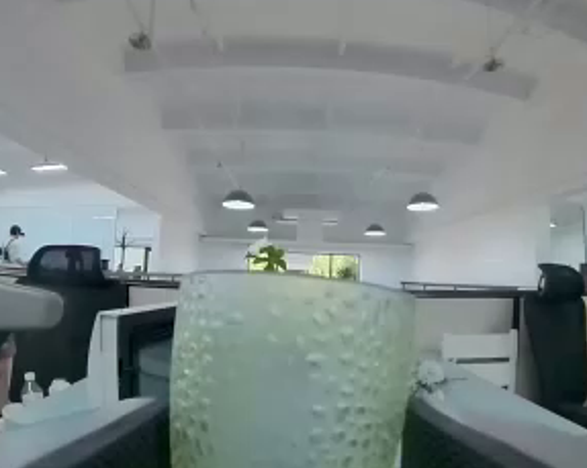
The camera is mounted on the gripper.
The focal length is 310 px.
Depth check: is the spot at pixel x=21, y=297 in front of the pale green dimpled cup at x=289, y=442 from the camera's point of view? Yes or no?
no
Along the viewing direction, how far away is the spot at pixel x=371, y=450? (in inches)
2.6 in
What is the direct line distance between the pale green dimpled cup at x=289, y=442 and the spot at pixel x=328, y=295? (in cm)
3.4 cm
